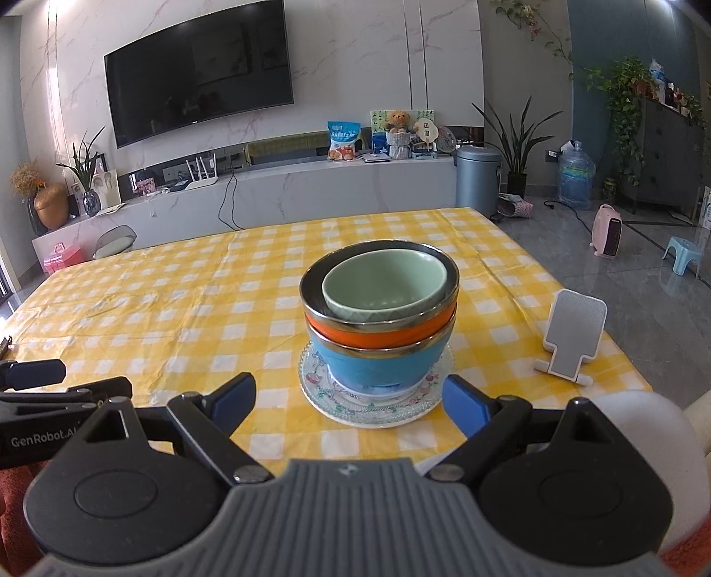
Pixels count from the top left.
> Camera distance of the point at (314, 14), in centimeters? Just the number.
136.6
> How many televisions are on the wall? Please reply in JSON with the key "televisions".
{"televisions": 1}
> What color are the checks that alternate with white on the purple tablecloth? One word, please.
Yellow
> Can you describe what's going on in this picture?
A stack of colorful bowls sits on a patterned plate on a table covered with a yellow and white checkered cloth, with a black gripper in the foreground. Behind the table is a living area with a marble-look wall, a large wall-mounted TV and a long ledge holding various items. Potted plants, a bin and a large water bottle stand around the room.
